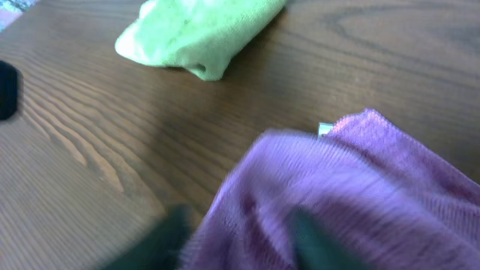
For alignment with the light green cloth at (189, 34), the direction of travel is left.
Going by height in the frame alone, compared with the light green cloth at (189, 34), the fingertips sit lower.
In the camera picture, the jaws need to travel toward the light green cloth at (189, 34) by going up.
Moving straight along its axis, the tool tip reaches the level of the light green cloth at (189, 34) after 196 millimetres.
